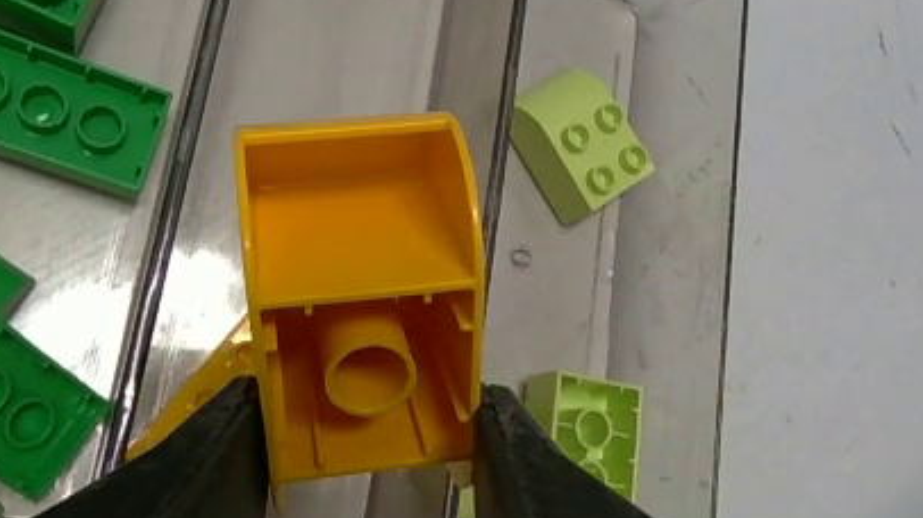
Input: Does the small green brick seen at column 583, row 153 stretch wider than 0.02 m?
Output: Yes.
Input: Tell me the distance from the viewpoint to the small green brick seen at column 583, row 153. Roughly is fine.
Output: 0.30 m.
